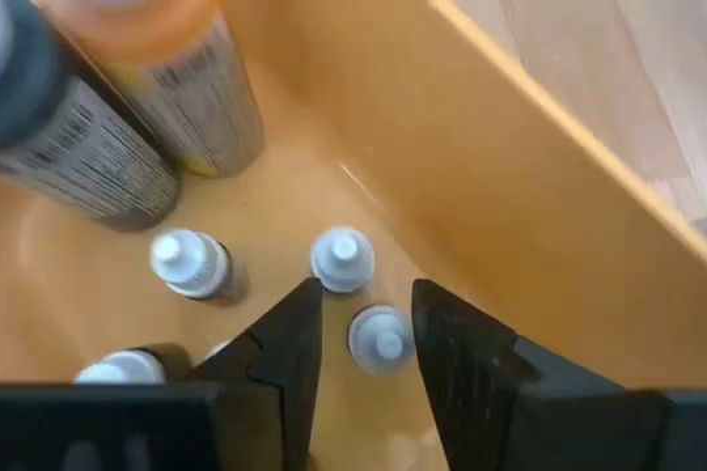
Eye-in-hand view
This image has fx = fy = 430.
how much do i slide the jaws over and up or down so they're lined up on the tray seen at (272, 196) Answer: Adjust 3.1 cm left and 1.3 cm up.
Forward gap along the gripper's pointing direction between gripper tips and the tray seen at (272, 196)? Answer: I'd say 5.6 cm.
